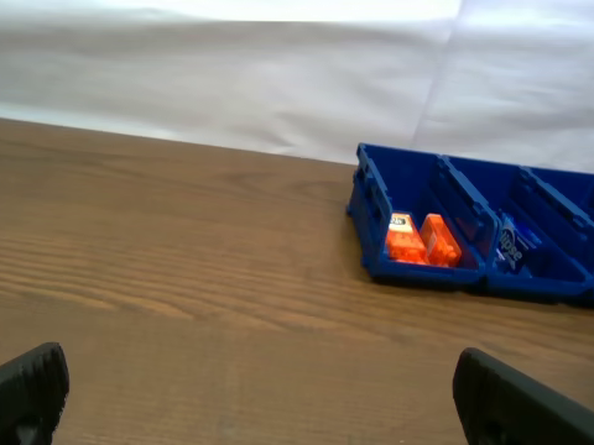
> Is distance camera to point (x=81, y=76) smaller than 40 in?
Yes
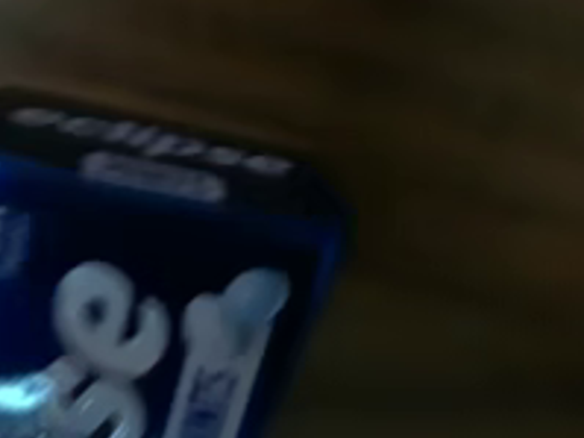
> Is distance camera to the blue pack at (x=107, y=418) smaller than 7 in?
Yes
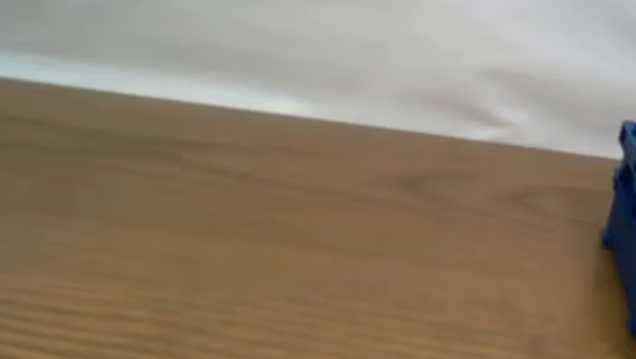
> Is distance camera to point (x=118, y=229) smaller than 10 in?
No
